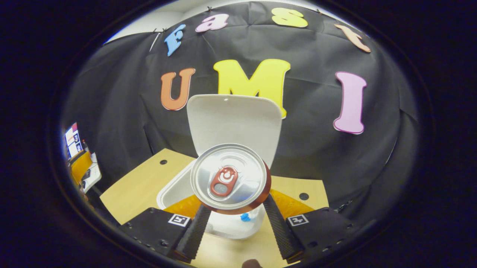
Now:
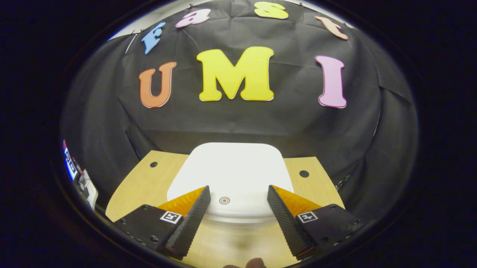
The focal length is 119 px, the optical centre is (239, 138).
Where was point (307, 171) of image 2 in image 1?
[308, 193]
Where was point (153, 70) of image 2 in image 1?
[174, 73]
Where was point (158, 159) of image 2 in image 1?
[168, 157]
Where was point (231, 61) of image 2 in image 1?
[246, 74]
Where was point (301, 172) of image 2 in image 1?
[301, 195]
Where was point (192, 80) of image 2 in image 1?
[208, 89]
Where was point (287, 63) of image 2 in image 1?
[305, 80]
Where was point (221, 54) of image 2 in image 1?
[237, 65]
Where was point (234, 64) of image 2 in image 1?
[249, 78]
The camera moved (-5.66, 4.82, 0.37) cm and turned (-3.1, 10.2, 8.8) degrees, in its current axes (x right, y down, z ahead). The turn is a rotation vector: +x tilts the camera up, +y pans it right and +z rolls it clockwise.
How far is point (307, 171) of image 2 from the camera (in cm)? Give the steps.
Match in image 1: (308, 193)
Lens distortion: too large to triangulate
Depth by eye: about 53.2 cm
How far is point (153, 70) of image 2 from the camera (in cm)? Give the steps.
Match in image 1: (174, 73)
Lens distortion: too large to triangulate
Depth by eye: about 44.9 cm
